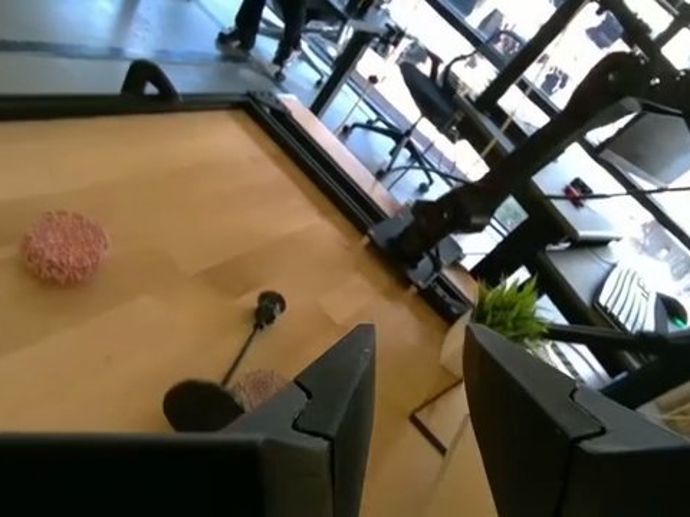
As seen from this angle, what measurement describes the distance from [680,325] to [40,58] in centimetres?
247.0

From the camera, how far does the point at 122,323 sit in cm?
43.0

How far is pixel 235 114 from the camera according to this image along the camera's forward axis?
78.0cm

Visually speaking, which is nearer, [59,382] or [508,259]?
[59,382]

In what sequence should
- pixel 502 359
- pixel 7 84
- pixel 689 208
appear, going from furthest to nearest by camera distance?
pixel 689 208, pixel 7 84, pixel 502 359

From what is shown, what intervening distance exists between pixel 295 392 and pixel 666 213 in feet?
11.126

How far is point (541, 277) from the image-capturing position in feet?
3.269

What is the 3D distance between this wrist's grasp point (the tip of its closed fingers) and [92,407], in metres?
0.351

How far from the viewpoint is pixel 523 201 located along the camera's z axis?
101.2cm

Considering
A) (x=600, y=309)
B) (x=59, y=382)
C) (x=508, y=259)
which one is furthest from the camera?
(x=508, y=259)

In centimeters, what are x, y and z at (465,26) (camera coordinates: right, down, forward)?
(83.3, -160.7, 317.0)

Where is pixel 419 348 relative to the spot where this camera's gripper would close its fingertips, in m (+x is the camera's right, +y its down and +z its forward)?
(0.088, 0.107, 0.544)

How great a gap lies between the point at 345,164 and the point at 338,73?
5.492 feet

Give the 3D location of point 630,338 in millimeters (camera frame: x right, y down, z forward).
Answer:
(379, 106, 590)

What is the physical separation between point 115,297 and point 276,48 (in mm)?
3081

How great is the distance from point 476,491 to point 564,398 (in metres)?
0.546

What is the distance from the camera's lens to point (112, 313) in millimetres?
431

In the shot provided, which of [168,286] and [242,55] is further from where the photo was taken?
[242,55]

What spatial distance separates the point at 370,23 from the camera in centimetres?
207.8

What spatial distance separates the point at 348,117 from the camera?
10.005ft

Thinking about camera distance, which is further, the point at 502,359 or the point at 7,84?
the point at 7,84

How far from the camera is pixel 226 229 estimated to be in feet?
1.928

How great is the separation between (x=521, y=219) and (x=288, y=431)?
3.583 feet

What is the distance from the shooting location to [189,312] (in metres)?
0.478

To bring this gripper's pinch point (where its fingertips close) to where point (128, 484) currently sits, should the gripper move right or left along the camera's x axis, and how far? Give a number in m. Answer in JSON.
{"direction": "left", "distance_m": 0.034}

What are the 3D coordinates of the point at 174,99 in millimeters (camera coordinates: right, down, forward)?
(-240, -225, 675)

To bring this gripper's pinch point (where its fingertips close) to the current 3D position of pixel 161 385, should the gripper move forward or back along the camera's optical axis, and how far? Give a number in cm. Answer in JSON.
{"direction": "forward", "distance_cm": 30.4}
